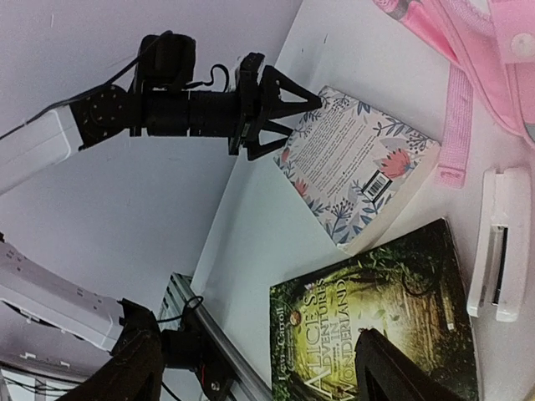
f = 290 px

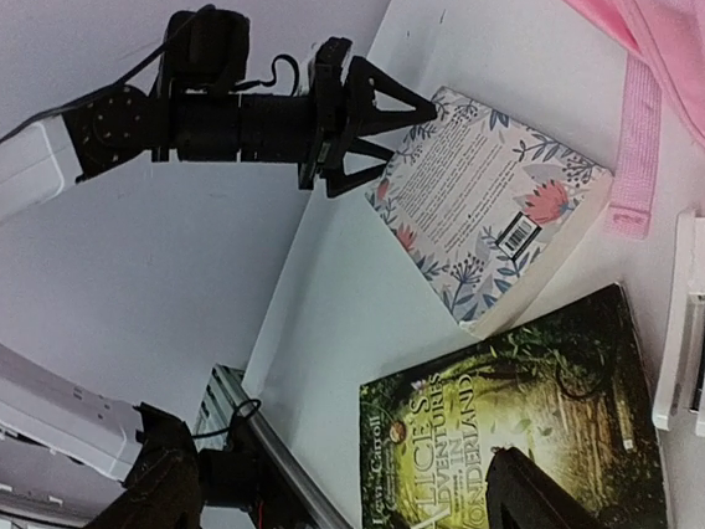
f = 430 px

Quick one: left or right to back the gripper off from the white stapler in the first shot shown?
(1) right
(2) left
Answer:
2
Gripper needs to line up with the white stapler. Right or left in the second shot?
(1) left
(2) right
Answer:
2
